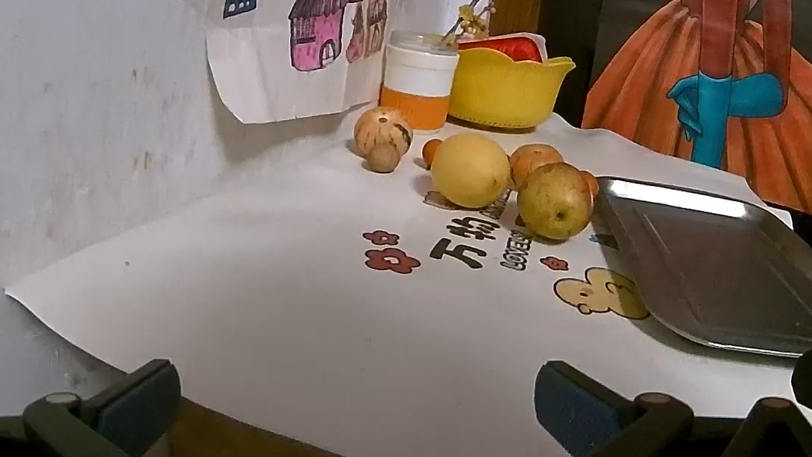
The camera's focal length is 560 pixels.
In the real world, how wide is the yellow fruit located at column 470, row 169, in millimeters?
57 mm.

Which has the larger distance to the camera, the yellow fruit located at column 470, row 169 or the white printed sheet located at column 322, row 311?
The yellow fruit.

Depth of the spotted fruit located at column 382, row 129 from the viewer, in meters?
0.466 m.

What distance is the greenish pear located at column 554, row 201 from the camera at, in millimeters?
338 mm.

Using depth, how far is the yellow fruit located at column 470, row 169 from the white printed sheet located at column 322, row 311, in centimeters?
18.0 cm.

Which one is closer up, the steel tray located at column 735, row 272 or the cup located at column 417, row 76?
The steel tray.

